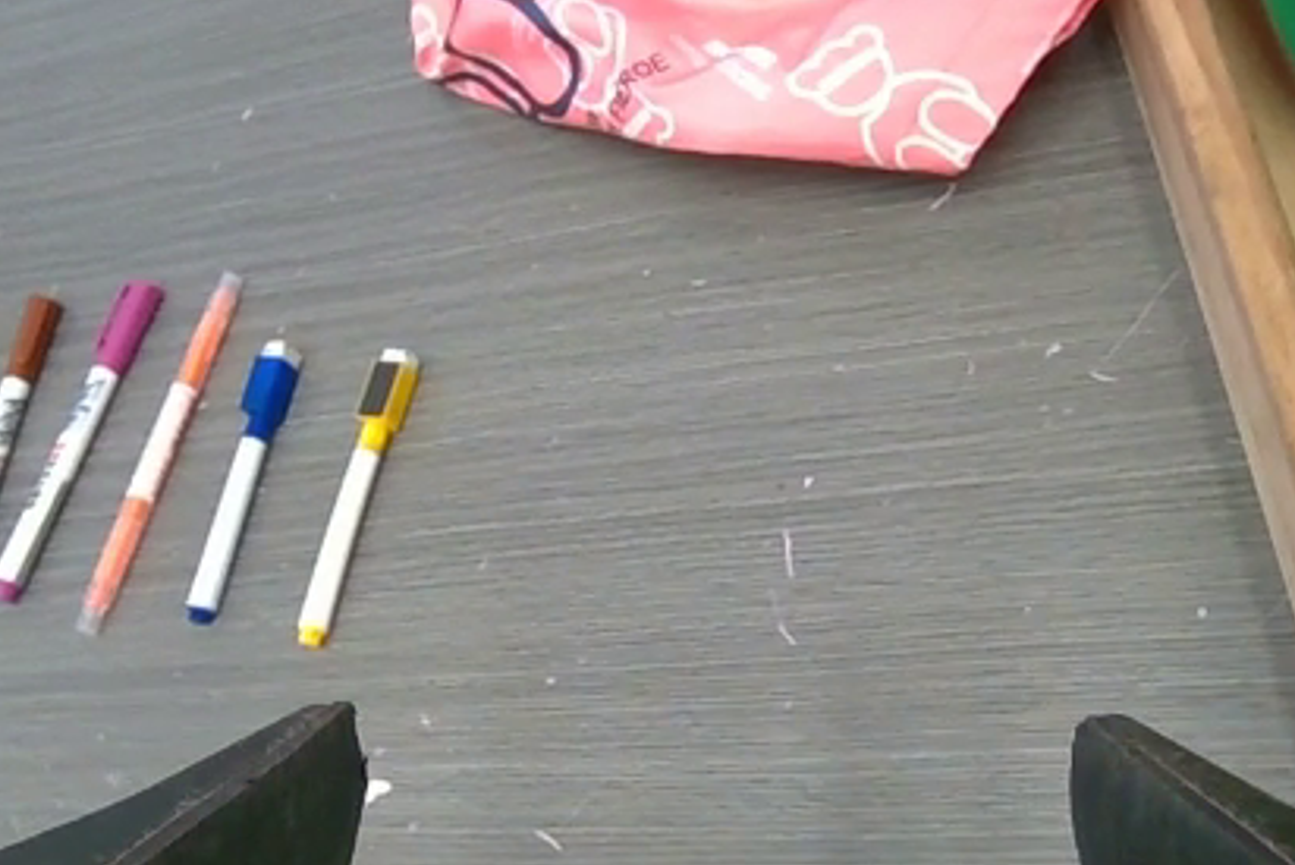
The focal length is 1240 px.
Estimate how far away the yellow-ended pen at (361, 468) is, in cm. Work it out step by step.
True span ≈ 11.1 cm
Edges: (299, 640), (404, 350)
Span in pixels = √((404 − 299)² + (640 − 350)²) = 308 px
Distance = focal length × true span ÷ span in pixels = 1240 × 11.1 ÷ 308 = 44.7 cm
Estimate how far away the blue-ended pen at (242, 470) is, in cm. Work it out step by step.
True span ≈ 10.9 cm
Edges: (192, 621), (285, 343)
Span in pixels = √((285 − 192)² + (621 − 343)²) = 293 px
Distance = focal length × true span ÷ span in pixels = 1240 × 10.9 ÷ 293 = 46.1 cm
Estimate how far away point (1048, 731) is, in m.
0.345
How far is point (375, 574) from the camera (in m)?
0.429
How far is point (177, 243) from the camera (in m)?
0.519
